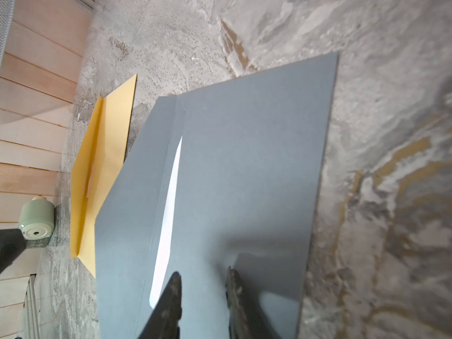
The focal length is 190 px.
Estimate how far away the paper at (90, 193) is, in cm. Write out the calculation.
Physical span ≈ 22.5 cm
Endpoints: (75, 257), (116, 89)
Apparent span = sqrt((116 - 75)^2 + (257 - 89)^2) = 173 px
Distance = focal length * physical span / apparent span = 190 * 22.5 / 173 = 24.7 cm
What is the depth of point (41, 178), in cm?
51.5
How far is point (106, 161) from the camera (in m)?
0.246
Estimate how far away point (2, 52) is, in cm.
40.1
